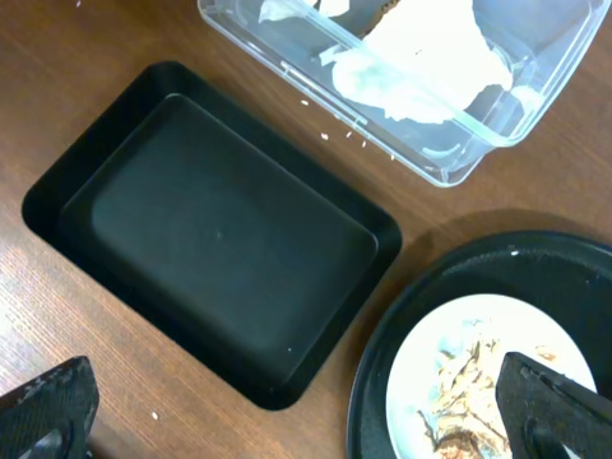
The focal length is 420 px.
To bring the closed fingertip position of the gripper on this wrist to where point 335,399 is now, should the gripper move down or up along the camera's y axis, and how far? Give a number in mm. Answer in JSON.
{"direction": "down", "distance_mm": 112}

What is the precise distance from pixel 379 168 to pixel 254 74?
0.16 meters

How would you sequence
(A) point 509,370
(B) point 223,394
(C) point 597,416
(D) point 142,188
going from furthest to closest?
(D) point 142,188, (B) point 223,394, (A) point 509,370, (C) point 597,416

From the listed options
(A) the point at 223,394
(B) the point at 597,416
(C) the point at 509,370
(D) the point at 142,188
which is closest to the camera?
(B) the point at 597,416

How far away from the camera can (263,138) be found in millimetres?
384

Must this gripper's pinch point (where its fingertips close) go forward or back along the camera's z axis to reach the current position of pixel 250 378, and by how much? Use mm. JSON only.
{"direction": "forward", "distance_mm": 254}

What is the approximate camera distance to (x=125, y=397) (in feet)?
1.11

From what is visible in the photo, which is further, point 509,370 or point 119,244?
point 119,244

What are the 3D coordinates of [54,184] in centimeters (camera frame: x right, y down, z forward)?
(-21.2, -3.8, 34.4)

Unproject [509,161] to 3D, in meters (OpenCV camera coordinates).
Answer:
(0.207, -0.069, 0.422)

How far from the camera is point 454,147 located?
15.68 inches

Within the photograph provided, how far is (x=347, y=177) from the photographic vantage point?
0.40 m

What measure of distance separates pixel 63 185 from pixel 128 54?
5.87 inches

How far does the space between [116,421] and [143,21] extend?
377 mm

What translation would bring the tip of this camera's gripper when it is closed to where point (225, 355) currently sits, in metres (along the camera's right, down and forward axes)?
(-0.067, 0.073, 0.257)

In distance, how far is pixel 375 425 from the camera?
1.138 ft

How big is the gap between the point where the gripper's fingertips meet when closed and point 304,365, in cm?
27.0

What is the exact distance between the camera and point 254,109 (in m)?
0.41

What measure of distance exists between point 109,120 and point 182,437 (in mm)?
276

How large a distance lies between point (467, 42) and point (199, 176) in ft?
0.99

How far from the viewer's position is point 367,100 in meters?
0.39

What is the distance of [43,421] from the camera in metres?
0.08

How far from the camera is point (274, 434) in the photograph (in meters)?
0.34

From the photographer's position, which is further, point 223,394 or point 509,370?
point 223,394

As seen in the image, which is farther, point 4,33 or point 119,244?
point 4,33

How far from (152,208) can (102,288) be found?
0.08 m

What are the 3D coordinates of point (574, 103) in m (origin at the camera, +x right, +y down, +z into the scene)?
(0.289, -0.135, 0.446)
